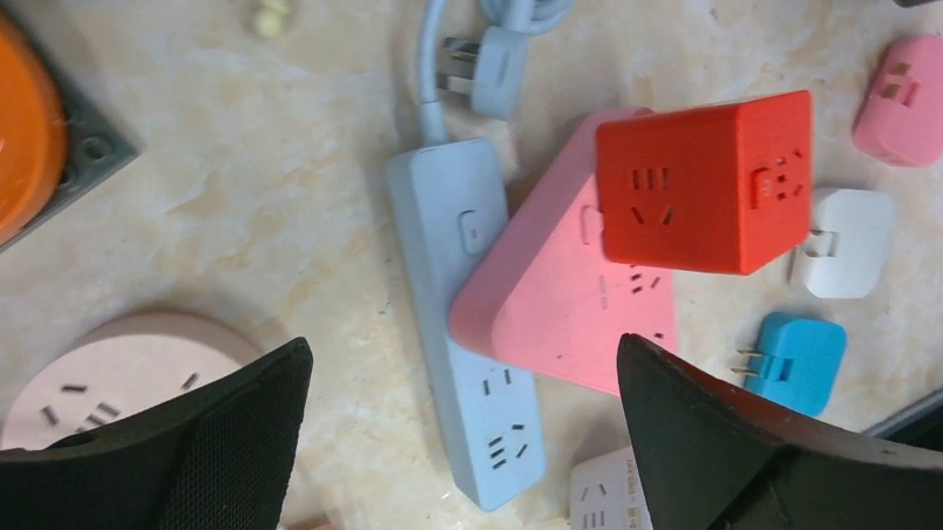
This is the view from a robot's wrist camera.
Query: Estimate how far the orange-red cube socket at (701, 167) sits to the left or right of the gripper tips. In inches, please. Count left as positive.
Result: -3.2
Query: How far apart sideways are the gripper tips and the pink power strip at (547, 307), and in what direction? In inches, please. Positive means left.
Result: -1.3
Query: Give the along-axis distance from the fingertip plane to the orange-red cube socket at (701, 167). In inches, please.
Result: 2.4
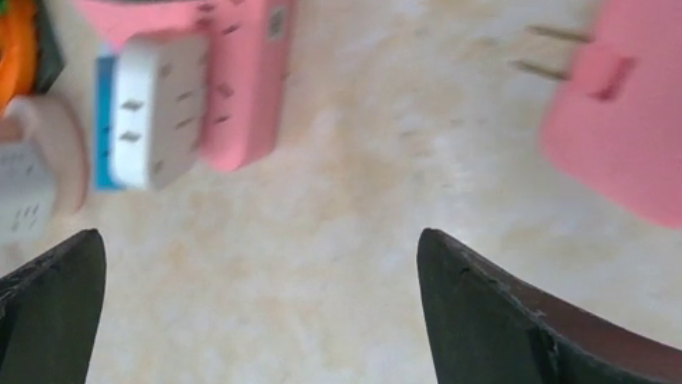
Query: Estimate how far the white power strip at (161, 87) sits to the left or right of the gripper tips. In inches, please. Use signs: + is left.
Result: +1.6
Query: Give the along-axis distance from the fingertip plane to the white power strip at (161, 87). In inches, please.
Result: 3.6
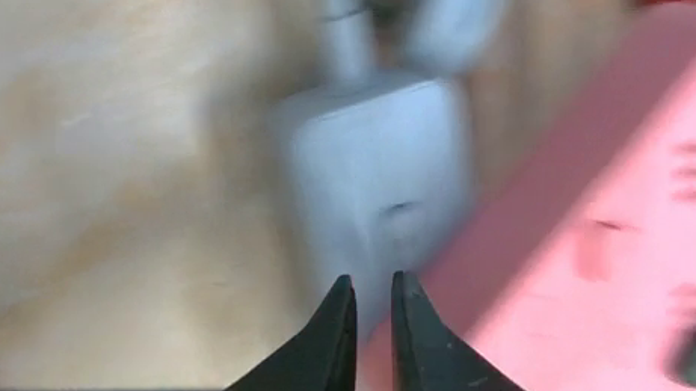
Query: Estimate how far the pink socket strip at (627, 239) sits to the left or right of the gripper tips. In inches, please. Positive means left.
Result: -2.4
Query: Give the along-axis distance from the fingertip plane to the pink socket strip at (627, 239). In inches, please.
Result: 0.6
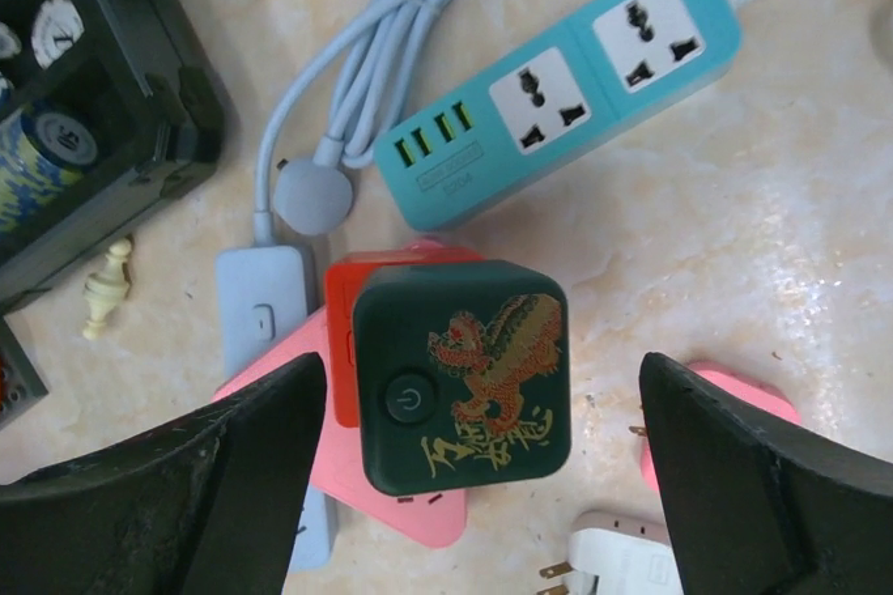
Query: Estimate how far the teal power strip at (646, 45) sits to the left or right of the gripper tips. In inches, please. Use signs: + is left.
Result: -2.5
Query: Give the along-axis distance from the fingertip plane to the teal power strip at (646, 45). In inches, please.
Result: 5.4
